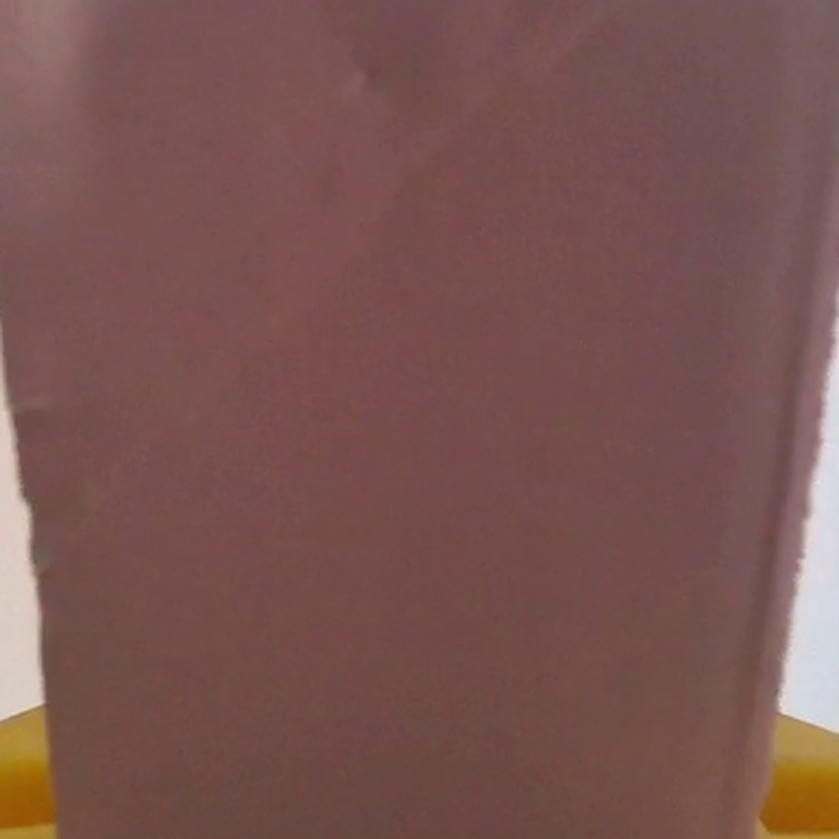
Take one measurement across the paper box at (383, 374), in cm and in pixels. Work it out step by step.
Actual span ≈ 4.9 cm
Endpoints: (5, 374), (824, 374)
Span in pixels = 824 - 5 = 819 px
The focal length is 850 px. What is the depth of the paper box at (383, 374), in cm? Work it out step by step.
Depth = focal length · actual span / span in pixels = 850 · 4.9 / 819 = 5.1 cm
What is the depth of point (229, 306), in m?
0.050
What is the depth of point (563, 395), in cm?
5.2
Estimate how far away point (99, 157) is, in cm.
4.7
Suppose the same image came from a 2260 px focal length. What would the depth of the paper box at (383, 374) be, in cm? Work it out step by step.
Depth = focal length · actual span / span in pixels = 2260 · 4.9 / 819 = 13.5 cm
